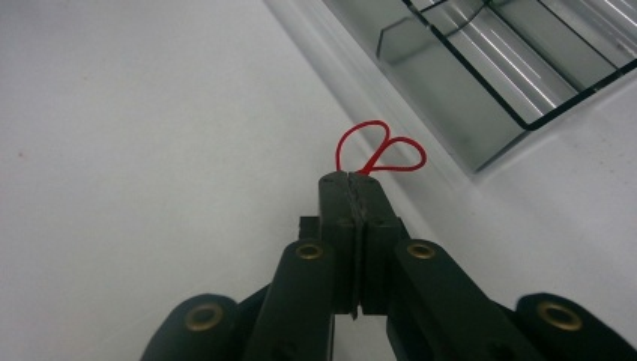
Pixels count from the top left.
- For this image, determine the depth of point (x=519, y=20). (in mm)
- Point (x=519, y=20) sits about 152 millimetres away.
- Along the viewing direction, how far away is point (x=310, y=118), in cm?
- It's roughly 14.0 centimetres from the lens.
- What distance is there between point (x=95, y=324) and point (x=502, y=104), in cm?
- Estimated: 14.9 centimetres.
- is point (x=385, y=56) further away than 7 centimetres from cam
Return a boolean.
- true
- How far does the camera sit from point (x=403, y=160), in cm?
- Roughly 13.2 centimetres.
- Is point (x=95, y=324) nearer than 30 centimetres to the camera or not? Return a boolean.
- true
